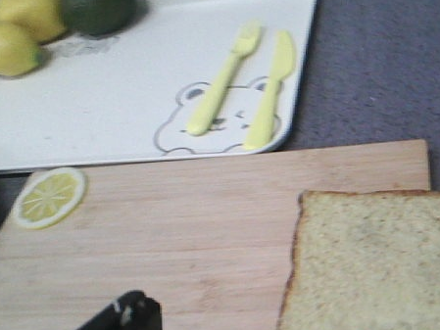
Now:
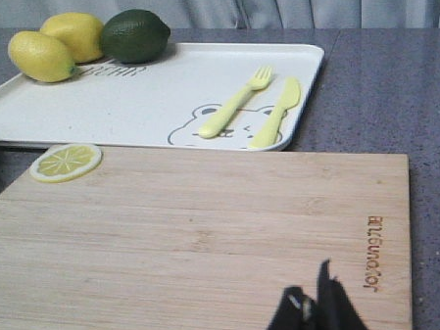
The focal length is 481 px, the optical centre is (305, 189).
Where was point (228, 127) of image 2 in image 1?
[219, 116]
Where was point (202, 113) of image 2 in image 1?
[188, 97]
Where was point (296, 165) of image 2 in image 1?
[300, 170]
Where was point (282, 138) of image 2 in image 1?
[281, 126]
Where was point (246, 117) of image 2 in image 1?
[237, 97]
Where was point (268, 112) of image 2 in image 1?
[262, 86]
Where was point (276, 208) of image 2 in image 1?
[283, 237]
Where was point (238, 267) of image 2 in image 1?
[251, 329]
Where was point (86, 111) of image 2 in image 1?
[62, 112]
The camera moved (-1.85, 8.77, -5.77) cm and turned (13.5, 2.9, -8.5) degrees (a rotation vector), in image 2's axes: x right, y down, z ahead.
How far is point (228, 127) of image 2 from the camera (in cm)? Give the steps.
Match in image 1: (219, 116)
Lens distortion: small
Corrected for the turn = (219, 116) rotated by (-13.5, -2.9, 8.5) degrees = (198, 216)
Parallax in y = 216 - 127 = 89 px
Pixels from centre = 216 - 189 = 27 px
Depth = (focal length * move down - pixels from centre * move ahead) / parallax = (481 * 8.77 - 27 * (-5.77)) / 89 = (4218.37 - (-155.79)) / 89 = 4374.16 / 89 = 49.1 cm
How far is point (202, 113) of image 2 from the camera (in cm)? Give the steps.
Match in image 1: (188, 97)
Lens distortion: small
Corrected for the turn = (188, 97) rotated by (-13.5, -2.9, 8.5) degrees = (171, 193)
Parallax in y = 193 - 113 = 80 px
Pixels from centre = 193 - 189 = 4 px
Depth = (focal length * move down - pixels from centre * move ahead) / parallax = (481 * 8.77 - 4 * (-5.77)) / 80 = (4218.37 - (-23.08)) / 80 = 4241.45 / 80 = 53.0 cm
